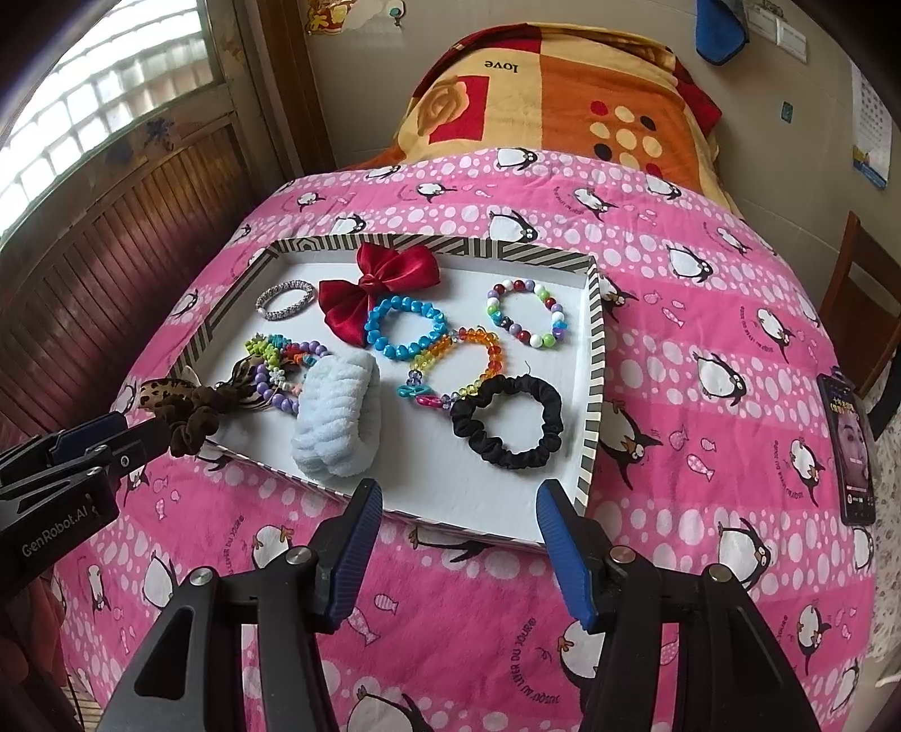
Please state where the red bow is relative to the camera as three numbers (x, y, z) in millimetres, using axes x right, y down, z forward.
[-55, -109, 283]
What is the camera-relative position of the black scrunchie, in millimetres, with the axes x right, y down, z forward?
[23, 30, 199]
